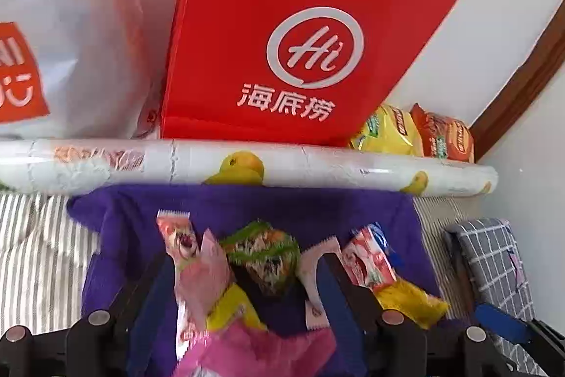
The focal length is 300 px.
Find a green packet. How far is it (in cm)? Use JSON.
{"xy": [263, 249], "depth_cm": 23.8}
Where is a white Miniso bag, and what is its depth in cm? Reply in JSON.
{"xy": [15, 16], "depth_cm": 12.2}
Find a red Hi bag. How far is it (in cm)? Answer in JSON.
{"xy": [303, 12], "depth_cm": 19.6}
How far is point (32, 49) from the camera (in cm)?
14.8
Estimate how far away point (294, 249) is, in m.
0.228
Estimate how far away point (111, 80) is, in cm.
21.7
